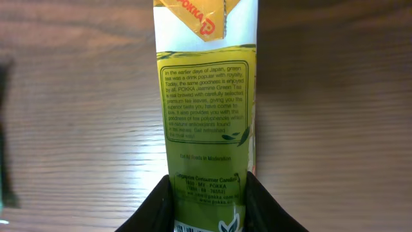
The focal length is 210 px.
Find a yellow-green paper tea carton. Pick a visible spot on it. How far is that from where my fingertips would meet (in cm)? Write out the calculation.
Where the fingertips would meet: pixel (203, 192), depth ≈ 9.5 cm
Yellow-green paper tea carton: pixel (206, 97), depth ≈ 7.5 cm
Ahead = object depth − fingertip depth = 7.5 − 9.5 = -2.0 cm
Right of the fingertips ≈ 0.1 cm
Down from the fingertips ≈ -4.1 cm
Total distance = √(ahead² + right² + down²) = √((-2.0)² + 0.1² + (-4.1)²) = 4.6 cm
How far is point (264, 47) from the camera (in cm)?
14.3
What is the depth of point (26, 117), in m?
0.165
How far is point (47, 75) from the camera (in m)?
0.158
